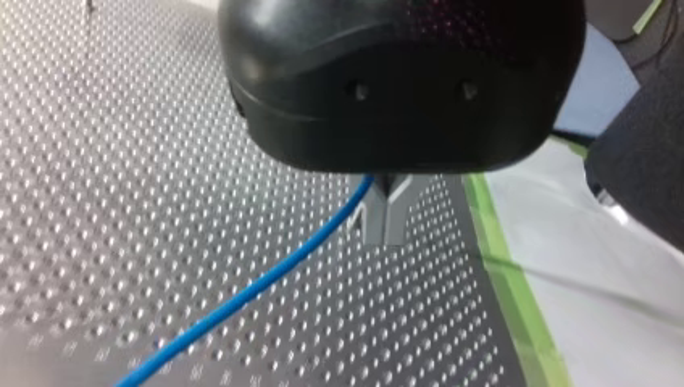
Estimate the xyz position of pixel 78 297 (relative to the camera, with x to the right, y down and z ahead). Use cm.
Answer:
(-18.6, 6.1, 34.0)

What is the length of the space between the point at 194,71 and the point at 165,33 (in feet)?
0.352

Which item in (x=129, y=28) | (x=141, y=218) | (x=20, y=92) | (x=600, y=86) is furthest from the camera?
(x=600, y=86)

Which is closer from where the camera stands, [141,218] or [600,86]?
[141,218]

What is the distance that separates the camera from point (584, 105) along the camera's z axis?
1.048m

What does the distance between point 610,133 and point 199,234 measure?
2.671 ft

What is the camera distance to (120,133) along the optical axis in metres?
0.493

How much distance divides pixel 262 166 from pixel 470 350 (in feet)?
0.926

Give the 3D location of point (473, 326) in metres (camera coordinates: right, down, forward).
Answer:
(0.118, 0.110, 0.458)

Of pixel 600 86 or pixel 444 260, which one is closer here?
pixel 444 260

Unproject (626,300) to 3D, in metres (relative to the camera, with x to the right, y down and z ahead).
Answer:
(0.339, 0.112, 0.598)

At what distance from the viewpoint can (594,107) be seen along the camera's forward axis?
1.050 metres

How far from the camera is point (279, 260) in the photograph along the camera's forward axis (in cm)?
43.5

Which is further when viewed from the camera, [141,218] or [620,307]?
[620,307]

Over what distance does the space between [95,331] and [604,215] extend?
757 mm

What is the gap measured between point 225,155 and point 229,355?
247 mm

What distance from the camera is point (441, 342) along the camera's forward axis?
0.428m

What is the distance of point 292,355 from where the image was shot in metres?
0.365

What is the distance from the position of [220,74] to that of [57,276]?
39.0 cm

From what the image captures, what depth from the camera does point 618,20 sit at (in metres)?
1.245

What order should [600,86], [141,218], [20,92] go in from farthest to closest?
1. [600,86]
2. [20,92]
3. [141,218]

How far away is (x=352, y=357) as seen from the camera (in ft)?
1.263

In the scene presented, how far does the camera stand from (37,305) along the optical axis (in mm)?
324
